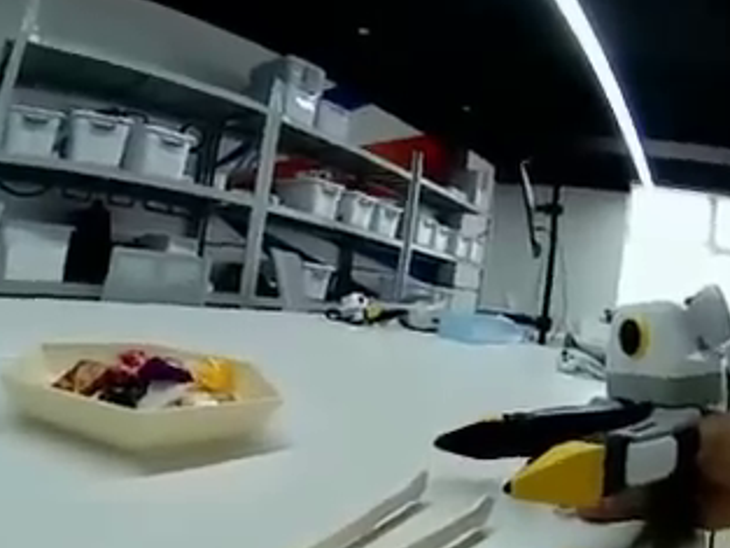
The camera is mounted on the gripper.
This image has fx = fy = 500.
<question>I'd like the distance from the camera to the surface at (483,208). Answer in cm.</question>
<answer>approximately 500.5 cm</answer>
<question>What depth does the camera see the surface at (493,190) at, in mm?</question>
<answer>approximately 5628 mm</answer>
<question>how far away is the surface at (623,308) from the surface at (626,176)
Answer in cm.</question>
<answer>approximately 568.2 cm</answer>
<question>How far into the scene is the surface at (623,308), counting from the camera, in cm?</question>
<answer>approximately 28.7 cm</answer>
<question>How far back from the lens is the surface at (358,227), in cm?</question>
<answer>approximately 343.4 cm</answer>
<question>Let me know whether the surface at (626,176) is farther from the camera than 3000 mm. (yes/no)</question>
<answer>yes</answer>
